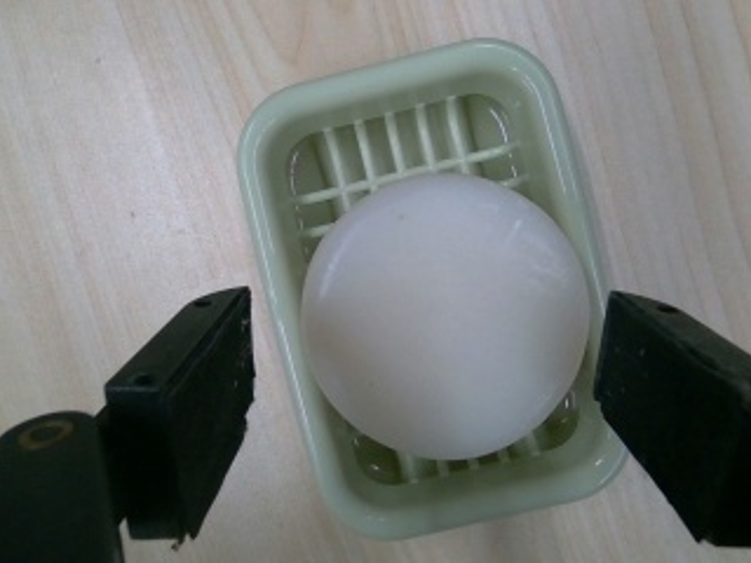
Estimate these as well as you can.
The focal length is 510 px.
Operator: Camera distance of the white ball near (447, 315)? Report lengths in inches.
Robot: 4.4 inches
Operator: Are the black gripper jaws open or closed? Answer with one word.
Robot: Open
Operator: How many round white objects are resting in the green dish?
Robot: There is one round white object in the dish.
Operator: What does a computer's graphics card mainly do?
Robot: It mainly processes and produces the images shown on the screen.
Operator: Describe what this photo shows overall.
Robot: A pale green dish with a slatted bottom sits on a light wood-grain surface, holding something white and smooth that looks like soap. Black parts of a gripper show at the left and right edges of the picture.
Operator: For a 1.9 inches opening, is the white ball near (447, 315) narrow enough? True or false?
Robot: false
